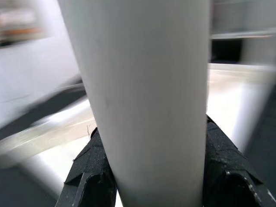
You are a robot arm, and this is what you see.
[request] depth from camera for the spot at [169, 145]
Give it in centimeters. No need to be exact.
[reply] Roughly 5 centimeters.
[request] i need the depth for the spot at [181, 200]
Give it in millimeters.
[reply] Roughly 61 millimeters.
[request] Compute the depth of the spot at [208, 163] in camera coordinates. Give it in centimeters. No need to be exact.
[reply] Roughly 6 centimeters.
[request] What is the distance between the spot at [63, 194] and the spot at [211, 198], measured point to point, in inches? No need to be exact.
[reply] Roughly 2 inches.
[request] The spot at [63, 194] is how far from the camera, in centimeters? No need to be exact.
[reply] Roughly 6 centimeters.
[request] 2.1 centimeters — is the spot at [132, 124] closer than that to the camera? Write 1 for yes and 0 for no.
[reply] 0
